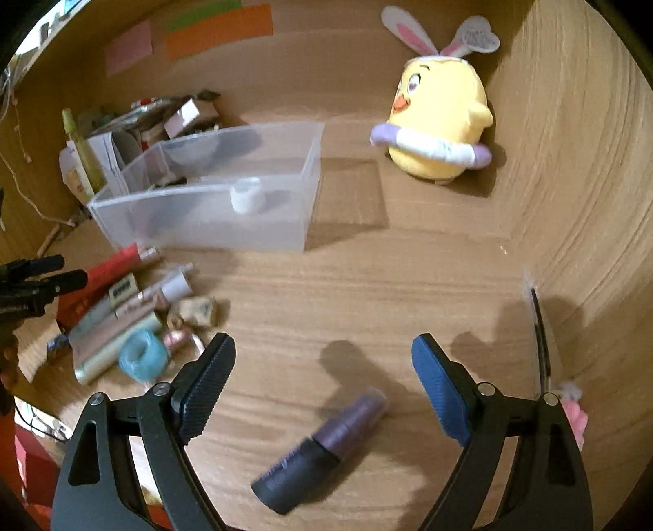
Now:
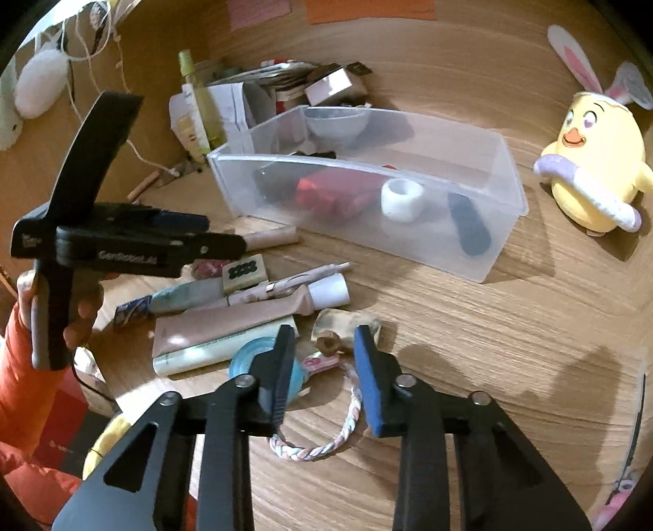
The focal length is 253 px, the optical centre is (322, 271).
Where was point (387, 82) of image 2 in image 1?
[238, 100]
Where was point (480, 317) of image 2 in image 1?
[302, 279]
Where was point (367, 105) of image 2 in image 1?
[216, 127]
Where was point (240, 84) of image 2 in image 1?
[109, 133]
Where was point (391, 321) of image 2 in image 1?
[225, 298]
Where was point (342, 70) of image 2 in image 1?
[191, 101]
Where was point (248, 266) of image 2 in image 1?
[125, 285]
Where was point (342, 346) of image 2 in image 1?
[188, 325]
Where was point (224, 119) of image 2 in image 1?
[102, 166]
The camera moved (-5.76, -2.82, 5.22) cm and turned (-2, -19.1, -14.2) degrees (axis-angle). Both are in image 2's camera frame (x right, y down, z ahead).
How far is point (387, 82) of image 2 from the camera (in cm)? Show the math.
Match in image 1: (238, 100)
Lens distortion: too large to triangulate
Depth by eye ≈ 30.6 cm
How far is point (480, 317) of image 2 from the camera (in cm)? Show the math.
Match in image 1: (302, 279)
Lens distortion: too large to triangulate
Depth by eye ≈ 14.7 cm
